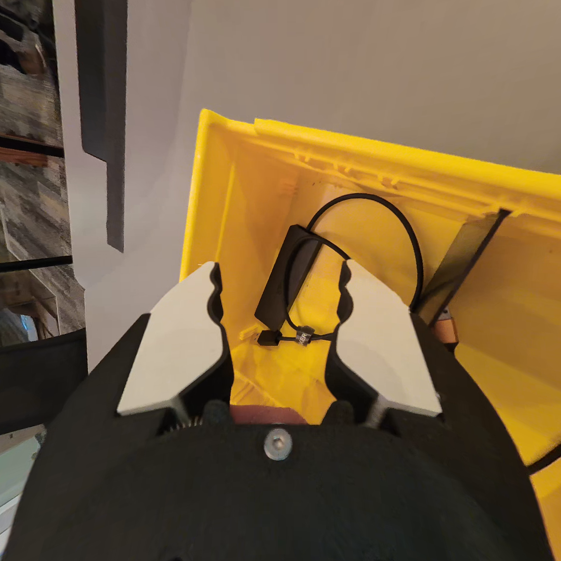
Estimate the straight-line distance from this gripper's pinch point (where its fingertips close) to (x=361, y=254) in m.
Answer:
0.085

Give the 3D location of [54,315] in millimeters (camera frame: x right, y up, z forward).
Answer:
(-2596, -398, 2707)

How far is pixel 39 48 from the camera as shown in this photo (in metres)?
1.510

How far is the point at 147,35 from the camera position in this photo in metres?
0.259

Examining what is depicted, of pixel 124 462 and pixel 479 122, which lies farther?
pixel 479 122

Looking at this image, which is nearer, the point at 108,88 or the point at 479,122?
the point at 479,122

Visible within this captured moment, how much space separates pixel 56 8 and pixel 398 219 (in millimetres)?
544

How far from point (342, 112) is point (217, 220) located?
0.129 metres

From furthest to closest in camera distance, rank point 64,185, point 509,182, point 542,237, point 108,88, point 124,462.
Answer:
point 64,185, point 108,88, point 542,237, point 509,182, point 124,462

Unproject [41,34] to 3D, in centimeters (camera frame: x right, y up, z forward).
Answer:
(-120.9, 124.5, 118.9)

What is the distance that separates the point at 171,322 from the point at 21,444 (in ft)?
18.747

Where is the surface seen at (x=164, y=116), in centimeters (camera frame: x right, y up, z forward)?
(-13.6, 19.1, 27.5)

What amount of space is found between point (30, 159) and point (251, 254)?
270.9cm

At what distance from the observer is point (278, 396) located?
215 mm

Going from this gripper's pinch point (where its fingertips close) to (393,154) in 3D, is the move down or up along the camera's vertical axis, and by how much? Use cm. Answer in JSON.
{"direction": "up", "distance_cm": 3.5}

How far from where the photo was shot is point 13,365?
0.704 m

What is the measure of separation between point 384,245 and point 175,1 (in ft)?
1.028

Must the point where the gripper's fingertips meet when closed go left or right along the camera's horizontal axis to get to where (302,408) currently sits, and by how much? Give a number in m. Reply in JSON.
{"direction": "right", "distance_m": 0.020}

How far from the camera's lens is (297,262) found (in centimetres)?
21.7

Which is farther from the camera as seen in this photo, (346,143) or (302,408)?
(302,408)

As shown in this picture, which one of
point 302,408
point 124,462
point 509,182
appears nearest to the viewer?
point 124,462

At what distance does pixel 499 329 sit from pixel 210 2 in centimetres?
36.1

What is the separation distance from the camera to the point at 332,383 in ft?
0.245

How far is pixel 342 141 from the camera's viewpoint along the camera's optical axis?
9.2 cm

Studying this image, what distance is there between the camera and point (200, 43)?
22.9 cm

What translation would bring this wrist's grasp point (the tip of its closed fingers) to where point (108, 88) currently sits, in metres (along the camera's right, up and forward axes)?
(-0.228, 0.244, 0.169)

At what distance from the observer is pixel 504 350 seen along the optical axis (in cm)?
16.1
